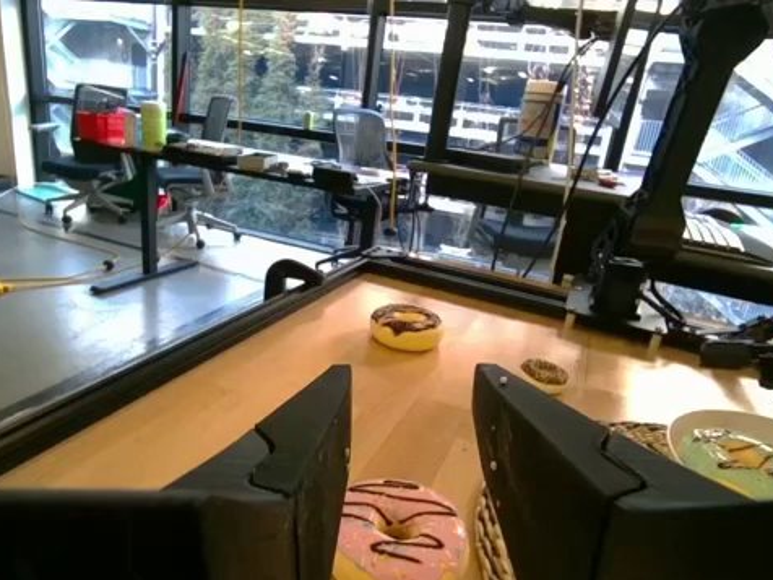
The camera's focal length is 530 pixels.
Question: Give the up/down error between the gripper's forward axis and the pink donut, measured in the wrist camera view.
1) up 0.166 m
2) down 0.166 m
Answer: 2

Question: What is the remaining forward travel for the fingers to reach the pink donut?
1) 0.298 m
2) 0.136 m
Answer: 2

